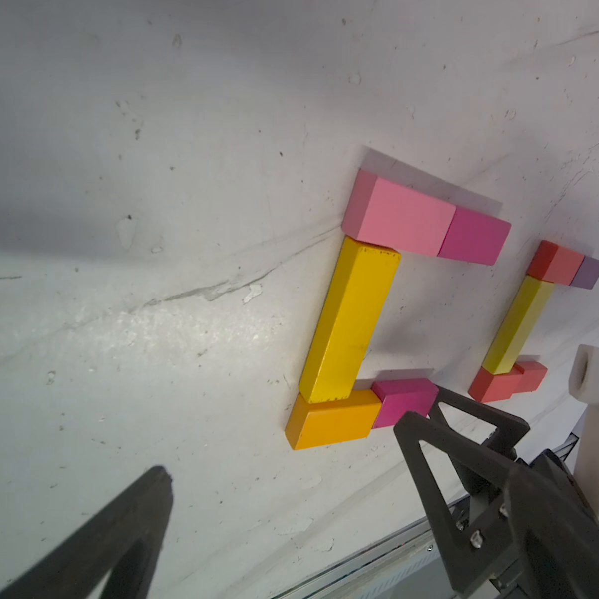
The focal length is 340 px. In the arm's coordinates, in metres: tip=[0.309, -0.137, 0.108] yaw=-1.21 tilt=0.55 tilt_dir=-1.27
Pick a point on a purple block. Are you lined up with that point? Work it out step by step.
Purple block: at (589, 272)
Where the gripper would land: (244, 324)
Gap right in the picture ~ 0.332 m
Gap up in the picture ~ -0.050 m (measured in the arm's xy plane; from this camera angle, the point appears above the landing spot)
Picture right, in the arm's axes = (cos(yaw), sin(yaw)) = (cos(-1.21), sin(-1.21)) = (0.353, -0.936)
Picture up, in the arm's axes = (-sin(yaw), cos(yaw)) = (0.936, 0.353)
Move = gap right * picture right + gap up * picture up = 0.332 * (0.353, -0.936) + (-0.050) * (0.936, 0.353) = (0.070, -0.328) m
New position = tip + move = (0.309, -0.137) + (0.070, -0.328) = (0.379, -0.465) m
Distance to move = sqrt(0.070**2 + (-0.328)**2) = 0.335 m
Lined up (within 0.02 m)? 0.335 >= 0.02, so no
